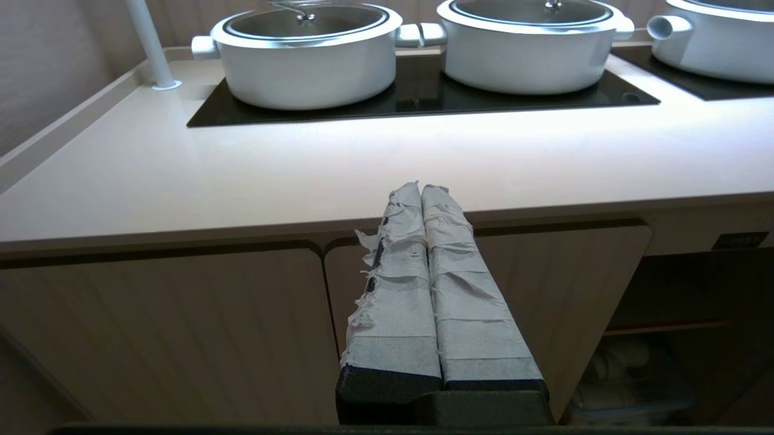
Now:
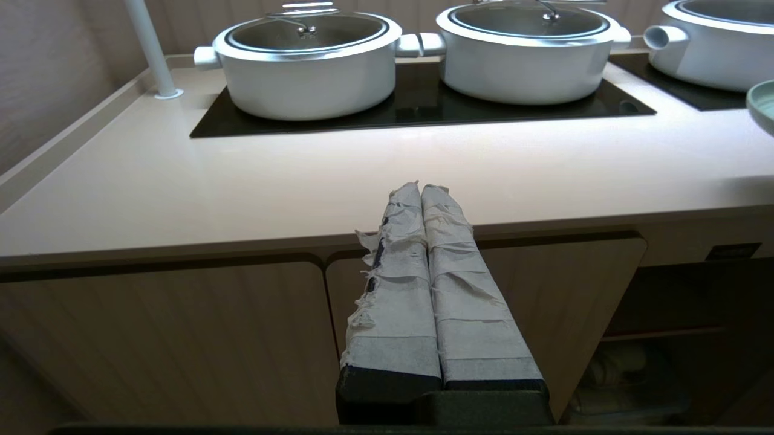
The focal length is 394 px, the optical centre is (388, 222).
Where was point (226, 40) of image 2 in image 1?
[224, 28]
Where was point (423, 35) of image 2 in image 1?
[424, 25]
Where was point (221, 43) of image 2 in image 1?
[219, 31]
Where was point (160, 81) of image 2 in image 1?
[158, 72]
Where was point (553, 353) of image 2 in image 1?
[556, 345]
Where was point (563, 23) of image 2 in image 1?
[565, 11]
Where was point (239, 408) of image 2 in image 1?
[236, 401]
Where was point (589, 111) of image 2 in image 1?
[591, 101]
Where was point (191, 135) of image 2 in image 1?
[188, 125]
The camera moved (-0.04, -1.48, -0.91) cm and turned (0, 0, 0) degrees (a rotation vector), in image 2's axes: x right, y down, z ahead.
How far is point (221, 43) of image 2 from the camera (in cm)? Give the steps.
Match in image 1: (219, 31)
Lens distortion: small
Without the rotation = (219, 31) rotated by (0, 0, 0) degrees = (219, 31)
Parallax in y = 31 - 43 = -12 px
Pixels from centre = 31 - 222 = -191 px
Depth = (focal length · move down - pixels from centre · move ahead) / parallax = (394 · (-1.48) - (-191) · (-0.91)) / (-12) = (-583.12 - 173.81) / (-12) = -756.93 / (-12) = 63.1 cm
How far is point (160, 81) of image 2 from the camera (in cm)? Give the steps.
Match in image 1: (158, 72)
Lens distortion: small
Without the rotation = (158, 72) rotated by (0, 0, 0) degrees = (158, 72)
Parallax in y = 72 - 81 = -9 px, too small to triangulate
Estimated depth ≈ 75.8 cm
